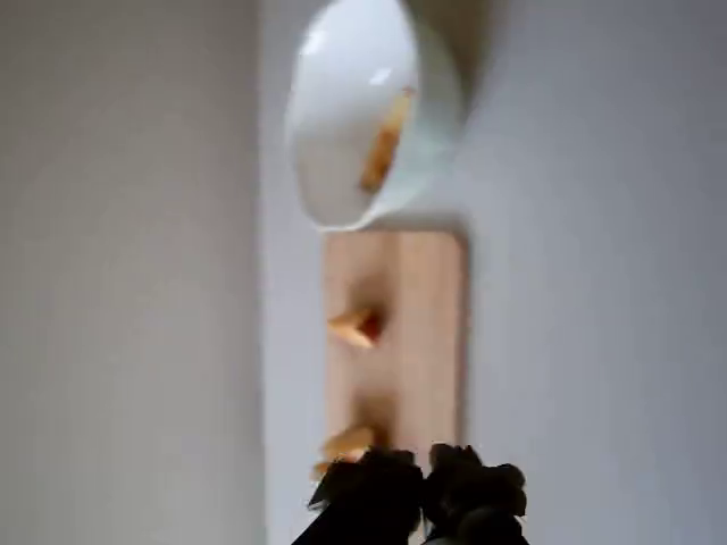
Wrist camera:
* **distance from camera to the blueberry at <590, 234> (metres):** Not visible.
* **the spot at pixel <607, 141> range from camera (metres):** 0.143
